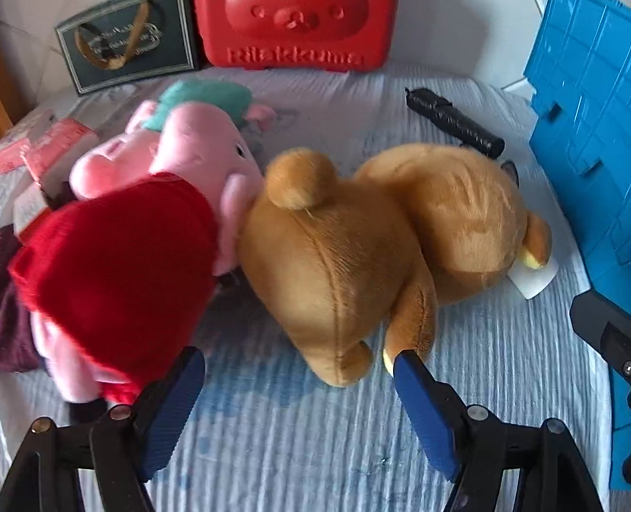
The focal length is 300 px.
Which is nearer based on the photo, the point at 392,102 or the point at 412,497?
the point at 412,497

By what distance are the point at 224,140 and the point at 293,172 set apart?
0.100 metres

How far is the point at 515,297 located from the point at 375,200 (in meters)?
0.194

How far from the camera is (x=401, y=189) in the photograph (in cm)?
14.2

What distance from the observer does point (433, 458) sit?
2.68 inches

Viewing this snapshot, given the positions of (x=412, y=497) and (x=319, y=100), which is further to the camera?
(x=319, y=100)

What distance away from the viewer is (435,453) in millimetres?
68

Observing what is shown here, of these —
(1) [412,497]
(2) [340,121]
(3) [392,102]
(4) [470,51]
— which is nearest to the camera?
(1) [412,497]

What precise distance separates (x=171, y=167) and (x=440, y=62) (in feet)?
1.995

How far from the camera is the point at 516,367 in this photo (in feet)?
0.626

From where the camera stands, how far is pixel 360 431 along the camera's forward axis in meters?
0.164

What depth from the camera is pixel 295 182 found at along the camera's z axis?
4.05 inches

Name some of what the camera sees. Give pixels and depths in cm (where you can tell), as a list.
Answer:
- teal plush (204,94): 22.6 cm
- red dress (136,255): 10.5 cm
- black tube (456,123): 31.1 cm
- maroon cloth (4,314)
- red bear-faced case (297,6)
- pale blue ribbed cloth (297,456): 15.3 cm

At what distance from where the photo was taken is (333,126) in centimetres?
33.4

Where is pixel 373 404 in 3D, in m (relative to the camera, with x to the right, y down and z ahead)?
(0.038, 0.095, 0.174)

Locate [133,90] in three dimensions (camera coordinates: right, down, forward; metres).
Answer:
(-0.306, -0.294, 0.391)

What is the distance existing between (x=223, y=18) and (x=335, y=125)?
0.237 meters

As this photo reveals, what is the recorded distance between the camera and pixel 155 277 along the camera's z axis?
111 millimetres
